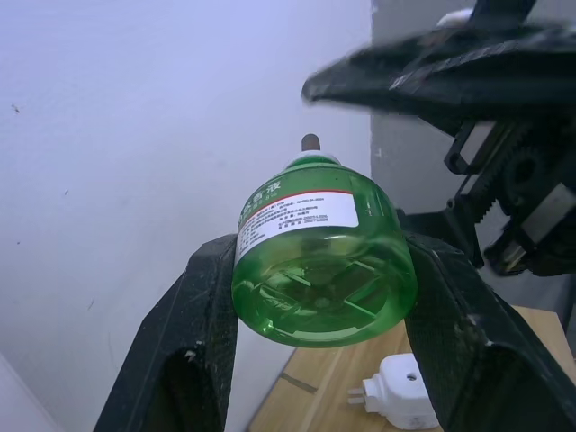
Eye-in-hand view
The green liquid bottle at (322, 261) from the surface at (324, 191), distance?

The estimated distance from the surface at (324, 191) to the green liquid bottle at (322, 261) is 16 mm.

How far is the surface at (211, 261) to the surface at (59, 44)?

The distance separating the surface at (211, 261) and the surface at (59, 44) is roughly 175 mm.

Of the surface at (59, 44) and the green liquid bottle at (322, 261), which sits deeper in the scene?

Between the surface at (59, 44) and the green liquid bottle at (322, 261), the more distant from the lens is the surface at (59, 44).

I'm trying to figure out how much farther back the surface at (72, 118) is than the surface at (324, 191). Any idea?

From the viewpoint, the surface at (72, 118) is farther than the surface at (324, 191) by approximately 110 mm.

